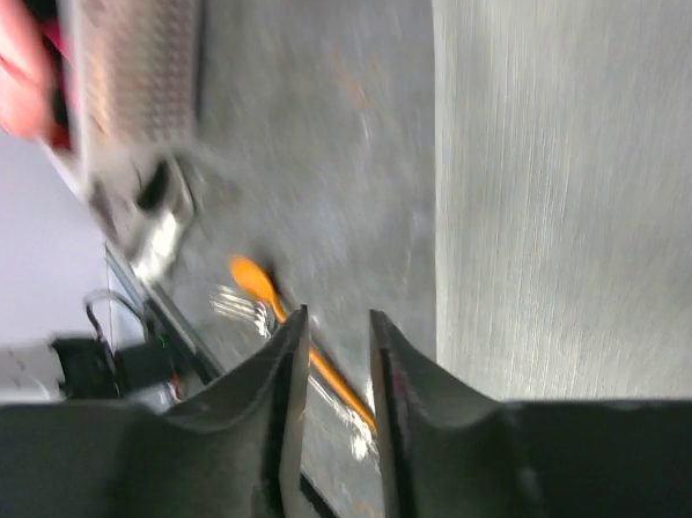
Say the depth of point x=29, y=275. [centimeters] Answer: ~70.8 centimeters.
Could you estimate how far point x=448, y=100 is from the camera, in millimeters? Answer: ~206 millimeters.
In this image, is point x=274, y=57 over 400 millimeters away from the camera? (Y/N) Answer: N.
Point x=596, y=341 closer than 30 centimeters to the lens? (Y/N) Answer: Y.
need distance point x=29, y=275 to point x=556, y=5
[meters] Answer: ~0.802 meters.
